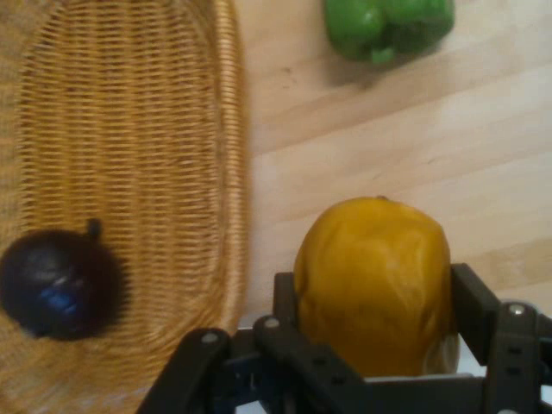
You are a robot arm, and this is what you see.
### Which one is more in the foreground, pixel x=480, y=262 or pixel x=66, y=186?
[1] pixel x=480, y=262
[2] pixel x=66, y=186
[1]

### What's the range from the camera to pixel x=155, y=17?
[1] 36.6 centimetres
[2] 70.6 centimetres
[1]

### What distance is there between pixel x=66, y=186 and pixel x=155, y=17?
[1] 14.1 centimetres
[2] 9.7 centimetres
[1]

### Please tell me the depth of pixel x=417, y=394 as seen from the camera.
[1] 6.3 centimetres
[2] 17.4 centimetres
[3] 10.5 centimetres
[3]

